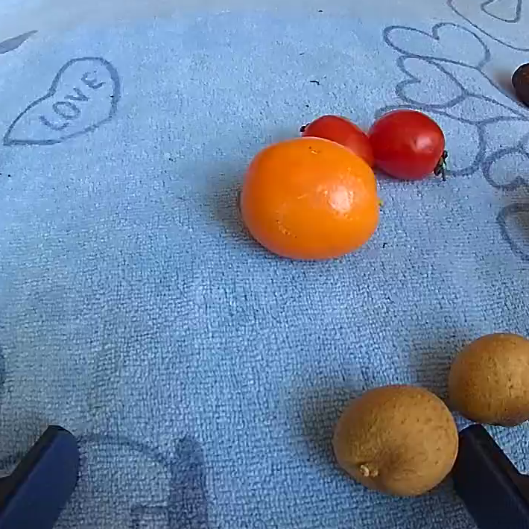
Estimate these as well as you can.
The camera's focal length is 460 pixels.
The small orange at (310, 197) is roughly 39 mm across.
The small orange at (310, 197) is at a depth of 121 mm.
